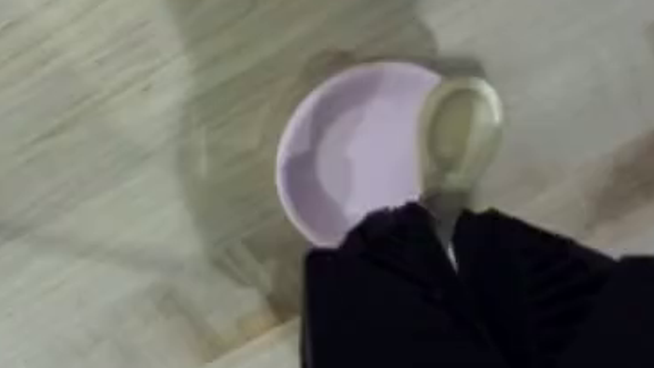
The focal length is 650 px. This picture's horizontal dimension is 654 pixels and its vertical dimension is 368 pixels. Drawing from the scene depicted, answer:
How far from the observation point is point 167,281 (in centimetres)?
26.1

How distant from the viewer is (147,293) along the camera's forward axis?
10.28 inches

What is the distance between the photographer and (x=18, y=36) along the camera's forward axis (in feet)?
0.70

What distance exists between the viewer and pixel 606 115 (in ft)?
0.89

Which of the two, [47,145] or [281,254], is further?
[281,254]

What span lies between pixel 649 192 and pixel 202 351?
0.21m

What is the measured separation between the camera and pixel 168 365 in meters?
0.28

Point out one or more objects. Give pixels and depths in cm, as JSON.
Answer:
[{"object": "pink plate", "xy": [342, 154], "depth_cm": 24.9}, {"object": "utensil", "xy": [460, 133], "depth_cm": 20.9}]

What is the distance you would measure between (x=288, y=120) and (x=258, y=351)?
0.11 metres

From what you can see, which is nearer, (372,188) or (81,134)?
(81,134)

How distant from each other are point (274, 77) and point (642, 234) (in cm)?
18.4

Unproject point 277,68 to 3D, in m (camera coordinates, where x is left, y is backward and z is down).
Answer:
(0.018, -0.235, -0.042)

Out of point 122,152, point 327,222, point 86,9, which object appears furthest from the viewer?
point 327,222

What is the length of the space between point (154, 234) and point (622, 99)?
196mm

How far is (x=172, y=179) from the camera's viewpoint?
244 mm

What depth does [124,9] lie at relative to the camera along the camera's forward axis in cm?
21.6

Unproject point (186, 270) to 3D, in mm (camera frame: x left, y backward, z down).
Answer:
(57, -260, 35)

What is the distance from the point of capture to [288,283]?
0.894 feet
